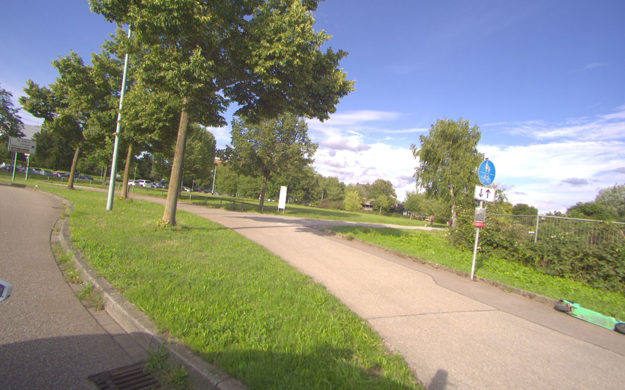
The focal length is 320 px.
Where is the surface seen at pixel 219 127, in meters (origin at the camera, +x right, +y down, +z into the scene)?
(-2.59, -2.02, 8.85)

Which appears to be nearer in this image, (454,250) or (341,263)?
(341,263)

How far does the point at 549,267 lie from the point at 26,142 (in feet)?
115

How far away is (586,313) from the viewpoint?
17.9 feet

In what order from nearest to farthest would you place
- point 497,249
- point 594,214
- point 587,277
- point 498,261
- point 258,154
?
1. point 587,277
2. point 498,261
3. point 497,249
4. point 258,154
5. point 594,214

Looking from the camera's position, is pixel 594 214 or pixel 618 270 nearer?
pixel 618 270

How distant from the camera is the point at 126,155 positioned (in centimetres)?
1937

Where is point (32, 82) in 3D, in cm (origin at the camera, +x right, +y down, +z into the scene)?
(-1912, -792, 2183)

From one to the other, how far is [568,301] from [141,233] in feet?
32.7

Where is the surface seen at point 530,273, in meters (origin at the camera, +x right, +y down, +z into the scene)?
(6.48, 2.00, 9.62)

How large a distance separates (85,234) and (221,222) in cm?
647

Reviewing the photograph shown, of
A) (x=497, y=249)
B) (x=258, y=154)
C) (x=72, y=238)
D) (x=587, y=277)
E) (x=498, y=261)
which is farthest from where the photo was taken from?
(x=258, y=154)

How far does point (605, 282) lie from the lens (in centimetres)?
874

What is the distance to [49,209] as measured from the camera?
12024 mm

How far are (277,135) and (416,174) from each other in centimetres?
1712

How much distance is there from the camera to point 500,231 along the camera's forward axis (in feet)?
43.4

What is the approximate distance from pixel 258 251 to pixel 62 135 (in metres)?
25.5

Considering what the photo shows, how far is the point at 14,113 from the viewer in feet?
167

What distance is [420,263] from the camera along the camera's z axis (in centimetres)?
905

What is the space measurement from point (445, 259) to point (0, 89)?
67.3m

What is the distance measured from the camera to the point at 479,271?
29.0 feet

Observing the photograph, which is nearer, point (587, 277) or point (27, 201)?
point (587, 277)

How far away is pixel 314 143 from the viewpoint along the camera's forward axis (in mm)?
22962
